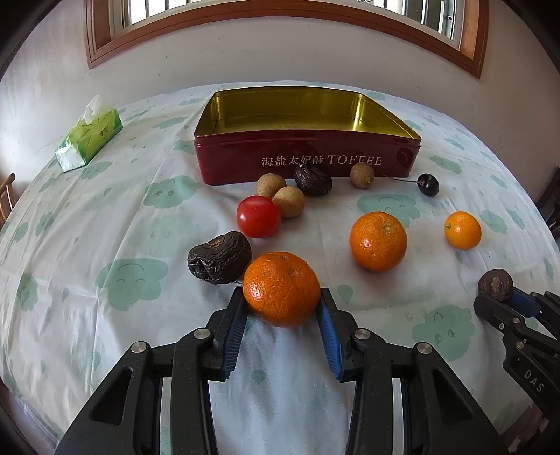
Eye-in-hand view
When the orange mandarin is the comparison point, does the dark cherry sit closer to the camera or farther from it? farther
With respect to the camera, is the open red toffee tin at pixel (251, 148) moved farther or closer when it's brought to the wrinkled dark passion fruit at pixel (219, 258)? closer
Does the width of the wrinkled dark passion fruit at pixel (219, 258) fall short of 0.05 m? Yep
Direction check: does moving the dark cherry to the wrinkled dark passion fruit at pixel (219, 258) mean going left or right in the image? left
